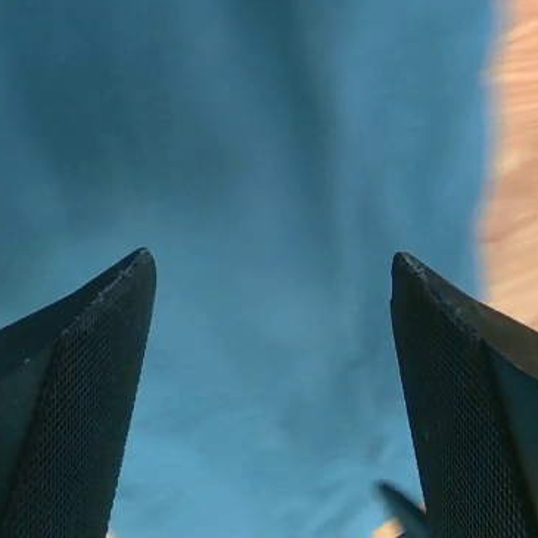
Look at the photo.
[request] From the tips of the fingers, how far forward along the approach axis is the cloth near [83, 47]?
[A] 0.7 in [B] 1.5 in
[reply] B
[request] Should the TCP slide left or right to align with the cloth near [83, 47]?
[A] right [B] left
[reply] B
